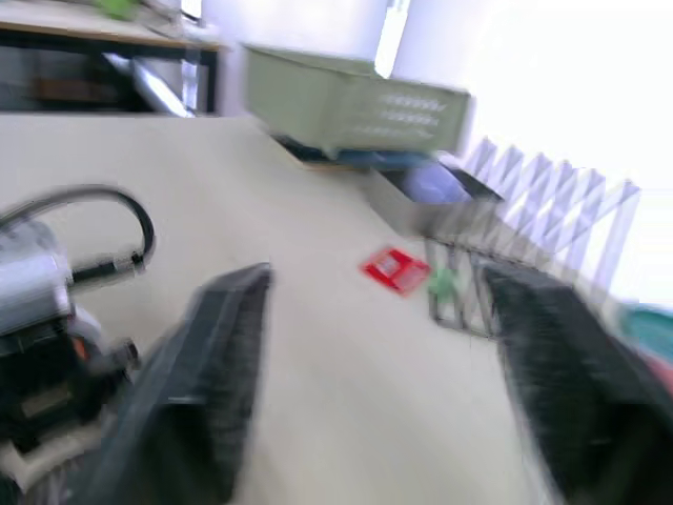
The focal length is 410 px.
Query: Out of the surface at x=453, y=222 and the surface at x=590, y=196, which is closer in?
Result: The surface at x=453, y=222
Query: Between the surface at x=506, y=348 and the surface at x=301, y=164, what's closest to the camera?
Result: The surface at x=506, y=348
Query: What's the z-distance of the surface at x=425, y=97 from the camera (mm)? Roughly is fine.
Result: Roughly 606 millimetres
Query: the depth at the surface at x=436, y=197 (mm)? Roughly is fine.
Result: Roughly 644 millimetres
